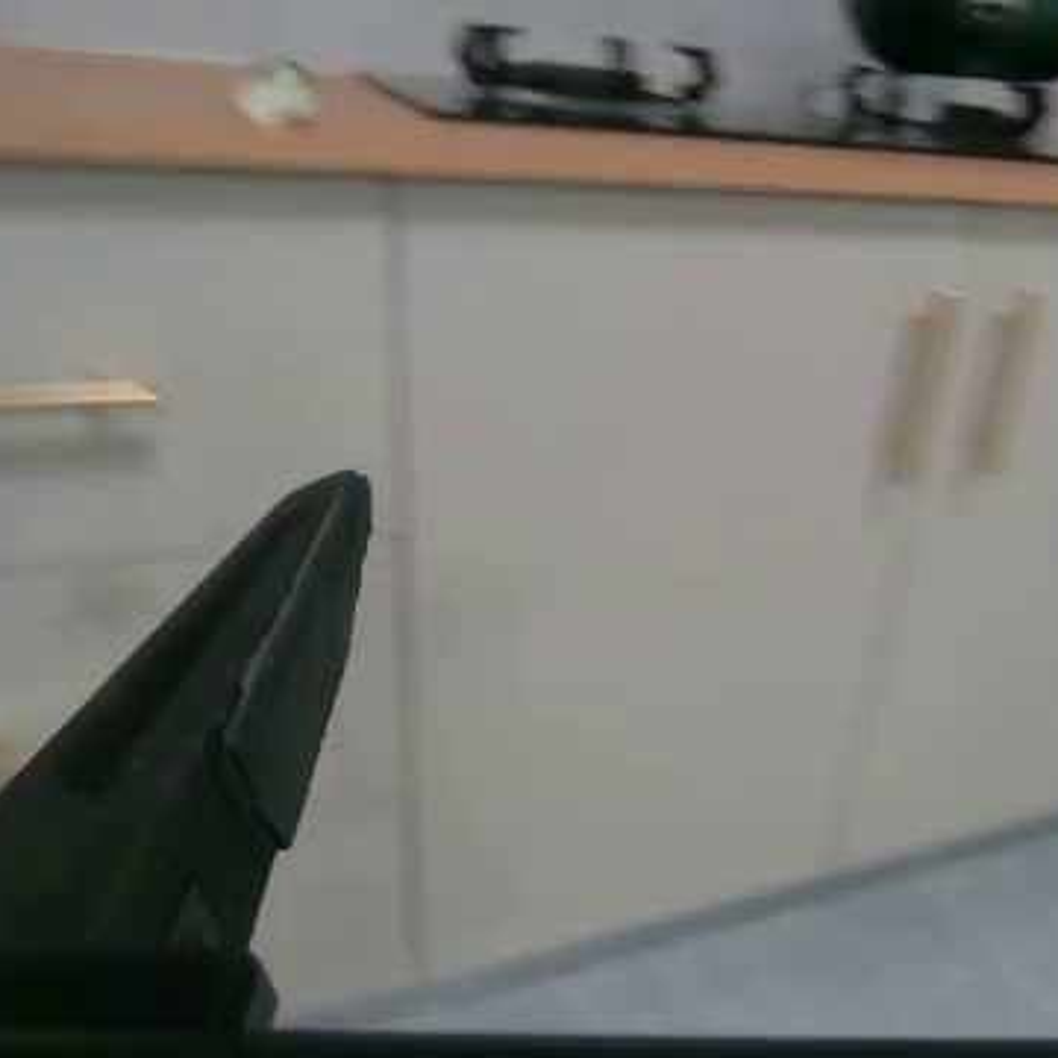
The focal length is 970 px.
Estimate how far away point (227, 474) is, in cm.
59.7
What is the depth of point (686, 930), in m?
1.020
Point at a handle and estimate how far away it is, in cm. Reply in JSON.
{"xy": [1009, 351], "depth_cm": 82.2}
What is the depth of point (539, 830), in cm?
88.3
